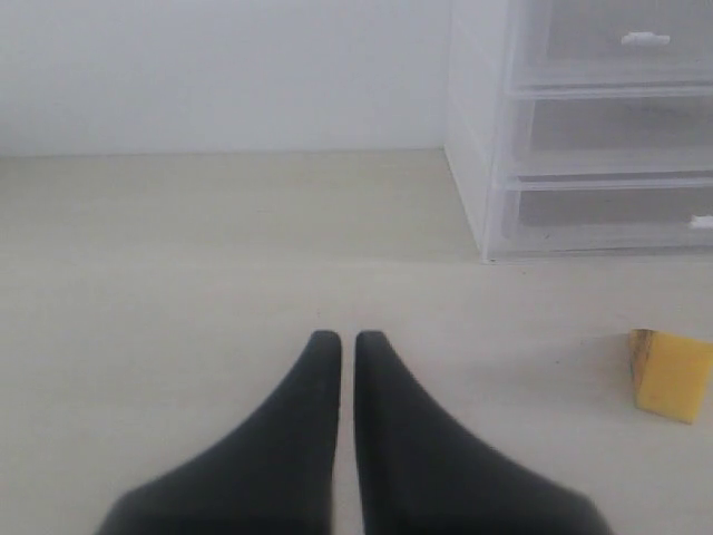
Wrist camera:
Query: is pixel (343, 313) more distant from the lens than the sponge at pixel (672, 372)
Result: yes
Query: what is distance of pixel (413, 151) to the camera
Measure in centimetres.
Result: Its depth is about 68.6 centimetres.
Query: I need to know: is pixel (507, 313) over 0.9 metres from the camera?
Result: no
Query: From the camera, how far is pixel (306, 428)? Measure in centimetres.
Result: Its depth is about 7.5 centimetres.
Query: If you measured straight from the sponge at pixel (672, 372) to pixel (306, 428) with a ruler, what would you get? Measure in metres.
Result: They're about 0.320 metres apart.
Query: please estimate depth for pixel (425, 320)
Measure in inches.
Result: That's 16.3 inches.
